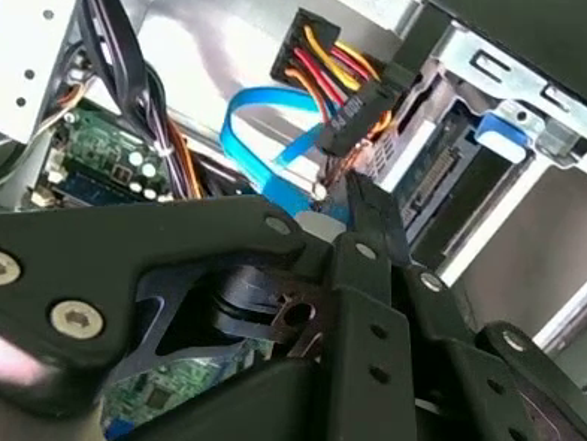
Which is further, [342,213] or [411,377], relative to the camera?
[342,213]

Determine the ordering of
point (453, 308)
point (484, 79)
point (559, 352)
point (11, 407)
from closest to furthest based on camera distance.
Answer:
point (11, 407), point (453, 308), point (484, 79), point (559, 352)

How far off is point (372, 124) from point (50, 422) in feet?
0.39

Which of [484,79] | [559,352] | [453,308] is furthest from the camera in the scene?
[559,352]

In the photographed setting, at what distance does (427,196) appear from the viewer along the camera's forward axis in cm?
20.9

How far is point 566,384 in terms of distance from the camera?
0.375 ft

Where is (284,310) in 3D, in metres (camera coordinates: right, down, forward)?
(-0.002, 0.018, 0.115)

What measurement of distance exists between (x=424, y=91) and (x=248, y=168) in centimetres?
8.8

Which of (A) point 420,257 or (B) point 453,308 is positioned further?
(A) point 420,257

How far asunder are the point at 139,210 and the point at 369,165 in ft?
0.55

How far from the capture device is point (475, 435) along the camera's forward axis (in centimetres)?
8.5

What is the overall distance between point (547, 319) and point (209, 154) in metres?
0.21

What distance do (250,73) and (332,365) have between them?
28.6 centimetres

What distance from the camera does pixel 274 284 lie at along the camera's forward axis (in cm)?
11.3

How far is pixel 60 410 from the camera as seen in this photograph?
0.237 feet

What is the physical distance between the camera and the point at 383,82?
0.16 m

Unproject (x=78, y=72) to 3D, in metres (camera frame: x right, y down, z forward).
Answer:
(-0.107, -0.074, 0.303)

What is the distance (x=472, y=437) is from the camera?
0.281 feet

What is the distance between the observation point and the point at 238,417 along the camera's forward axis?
3.01 inches

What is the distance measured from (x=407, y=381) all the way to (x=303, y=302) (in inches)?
1.32

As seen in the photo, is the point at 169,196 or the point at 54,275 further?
the point at 169,196

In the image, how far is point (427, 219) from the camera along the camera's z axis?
0.21 metres

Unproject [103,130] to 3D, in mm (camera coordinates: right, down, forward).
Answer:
(-110, -52, 352)
